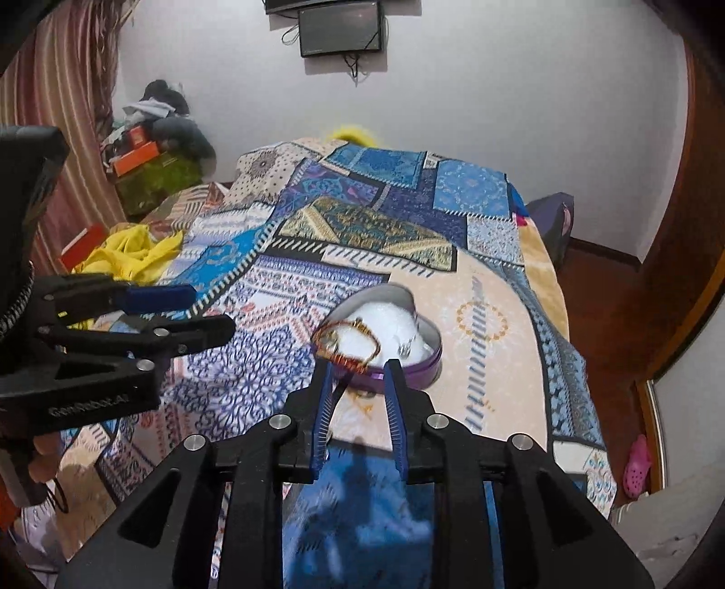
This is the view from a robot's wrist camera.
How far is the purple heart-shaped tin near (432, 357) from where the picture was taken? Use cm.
18.9

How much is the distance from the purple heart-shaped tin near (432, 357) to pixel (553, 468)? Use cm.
14.1

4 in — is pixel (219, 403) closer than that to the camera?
No

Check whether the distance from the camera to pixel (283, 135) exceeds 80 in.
No

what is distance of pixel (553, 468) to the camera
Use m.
0.048

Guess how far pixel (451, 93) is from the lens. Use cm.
100.3

